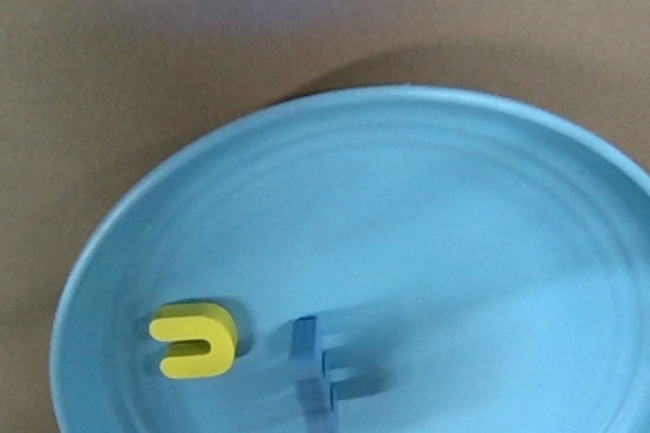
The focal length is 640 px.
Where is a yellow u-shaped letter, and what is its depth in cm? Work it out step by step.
Position in the image: (194, 342)
Edges: (156, 340), (237, 340)
Size in the image = 237 - 156 = 81 px
True size ~ 2.4 cm
Depth = focal length * true size / size in the image = 640 * 2.4 / 81 = 19.0 cm
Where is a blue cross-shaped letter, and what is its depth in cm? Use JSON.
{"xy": [317, 377], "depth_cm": 19.8}
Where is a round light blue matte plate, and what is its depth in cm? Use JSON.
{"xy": [629, 236], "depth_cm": 18.1}
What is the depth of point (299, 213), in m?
0.181
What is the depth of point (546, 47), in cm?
16.3
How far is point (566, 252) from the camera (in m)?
0.190
